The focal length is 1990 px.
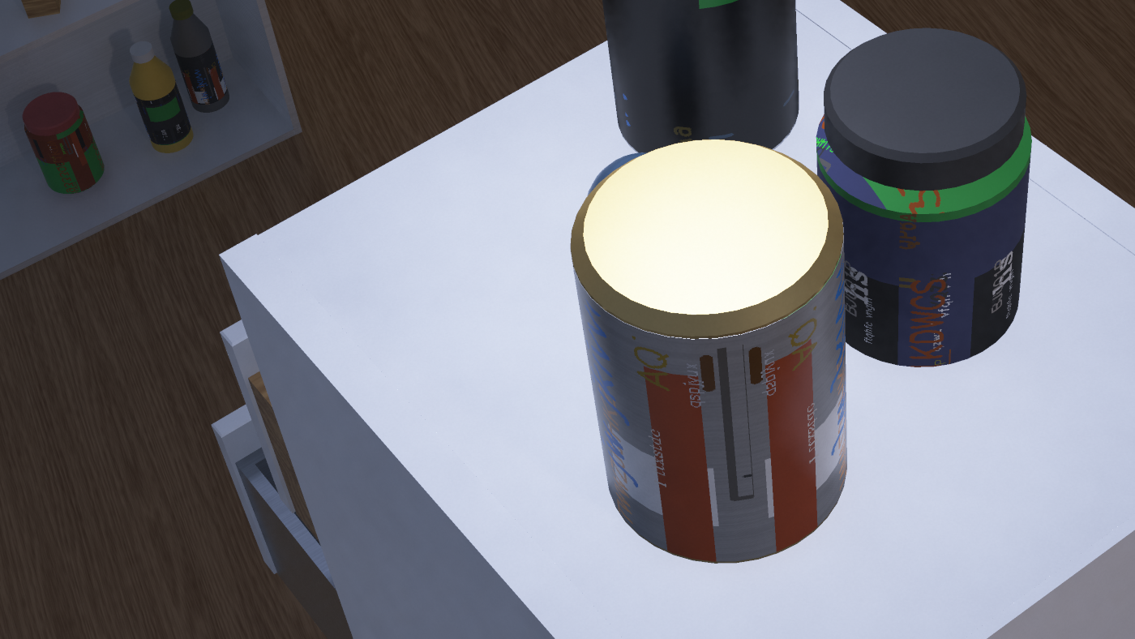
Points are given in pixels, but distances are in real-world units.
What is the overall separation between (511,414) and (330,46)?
2.288 metres

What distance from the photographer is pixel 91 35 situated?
2.707 metres

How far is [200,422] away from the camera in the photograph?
2.416 metres

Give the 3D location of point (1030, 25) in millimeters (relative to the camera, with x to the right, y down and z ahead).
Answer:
(634, -402, 2728)

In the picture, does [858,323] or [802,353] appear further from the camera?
[858,323]

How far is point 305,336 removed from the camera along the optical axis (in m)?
0.676

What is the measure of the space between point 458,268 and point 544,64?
212.6cm

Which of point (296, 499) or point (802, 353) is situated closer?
point (802, 353)

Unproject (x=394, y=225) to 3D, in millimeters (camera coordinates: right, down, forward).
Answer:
(-62, -34, 708)

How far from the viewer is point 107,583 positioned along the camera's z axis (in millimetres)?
2270

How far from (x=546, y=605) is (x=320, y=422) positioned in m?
0.150

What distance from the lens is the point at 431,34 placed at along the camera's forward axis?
9.386ft

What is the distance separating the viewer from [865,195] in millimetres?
585

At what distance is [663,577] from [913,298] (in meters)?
0.114

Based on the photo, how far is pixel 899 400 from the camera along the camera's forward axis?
62.9cm

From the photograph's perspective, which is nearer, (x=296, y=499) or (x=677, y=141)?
(x=677, y=141)

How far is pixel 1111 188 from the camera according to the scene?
8.222 feet

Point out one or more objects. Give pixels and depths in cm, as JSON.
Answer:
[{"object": "can", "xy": [716, 346], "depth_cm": 51.8}]
